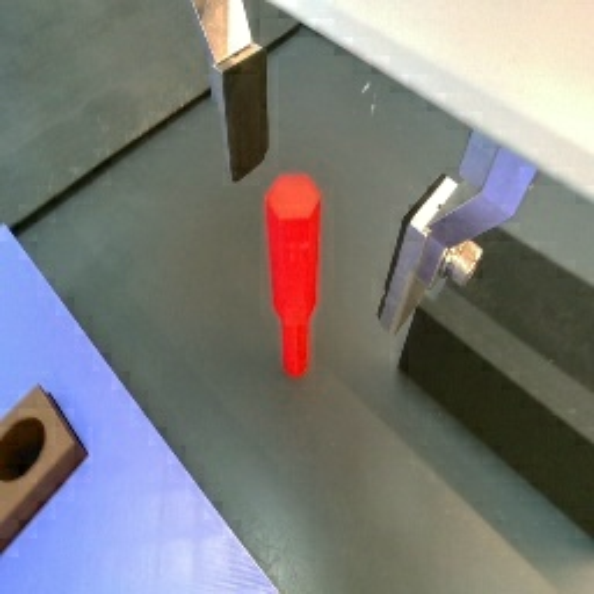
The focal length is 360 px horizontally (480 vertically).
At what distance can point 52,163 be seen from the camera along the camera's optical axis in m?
0.29

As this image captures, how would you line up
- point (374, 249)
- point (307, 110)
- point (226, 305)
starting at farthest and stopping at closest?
point (307, 110) → point (374, 249) → point (226, 305)

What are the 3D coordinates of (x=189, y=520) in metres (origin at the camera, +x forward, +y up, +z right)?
(0.134, -0.062, -0.037)

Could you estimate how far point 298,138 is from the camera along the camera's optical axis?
0.33 m

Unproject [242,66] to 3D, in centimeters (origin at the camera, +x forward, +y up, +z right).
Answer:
(12.0, 5.8, -1.6)

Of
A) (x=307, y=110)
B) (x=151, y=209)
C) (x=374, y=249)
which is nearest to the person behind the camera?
(x=374, y=249)

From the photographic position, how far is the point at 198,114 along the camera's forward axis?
354mm

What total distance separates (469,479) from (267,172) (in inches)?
8.87

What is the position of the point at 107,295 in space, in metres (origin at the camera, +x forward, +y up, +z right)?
(0.252, 0.002, -0.127)

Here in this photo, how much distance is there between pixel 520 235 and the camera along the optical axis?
0.27 m

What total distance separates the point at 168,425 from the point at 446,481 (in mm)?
154

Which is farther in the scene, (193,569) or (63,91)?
(63,91)

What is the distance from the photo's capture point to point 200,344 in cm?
23.3

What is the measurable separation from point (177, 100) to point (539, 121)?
345 mm

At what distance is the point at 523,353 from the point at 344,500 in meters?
0.13

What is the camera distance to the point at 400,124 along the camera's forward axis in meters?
0.34

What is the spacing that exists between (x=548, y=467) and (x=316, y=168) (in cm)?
22.6

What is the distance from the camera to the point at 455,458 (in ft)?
0.64

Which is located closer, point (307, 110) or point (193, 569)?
point (193, 569)

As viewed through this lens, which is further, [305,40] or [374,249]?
[305,40]

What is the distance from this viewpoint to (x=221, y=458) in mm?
198

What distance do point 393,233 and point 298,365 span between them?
117mm

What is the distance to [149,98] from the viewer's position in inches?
13.08
